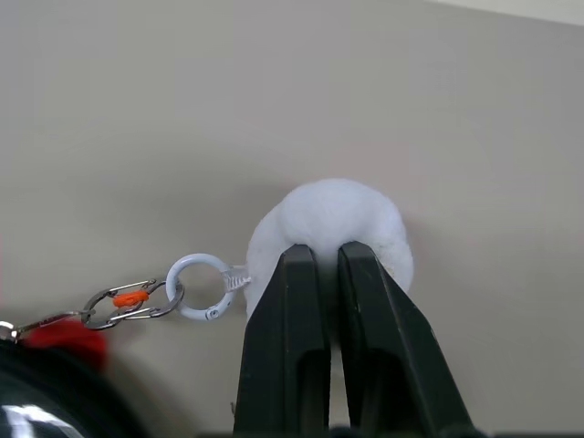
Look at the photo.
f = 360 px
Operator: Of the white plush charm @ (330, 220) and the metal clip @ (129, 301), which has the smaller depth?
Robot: The white plush charm
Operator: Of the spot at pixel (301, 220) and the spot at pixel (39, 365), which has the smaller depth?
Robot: The spot at pixel (301, 220)
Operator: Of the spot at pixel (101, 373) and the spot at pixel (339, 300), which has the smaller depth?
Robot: The spot at pixel (339, 300)
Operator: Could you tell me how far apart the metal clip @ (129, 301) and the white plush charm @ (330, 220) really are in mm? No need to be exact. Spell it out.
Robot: Eighty-seven millimetres
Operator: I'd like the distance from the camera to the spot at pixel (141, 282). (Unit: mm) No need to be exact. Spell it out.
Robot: One hundred thirty-nine millimetres
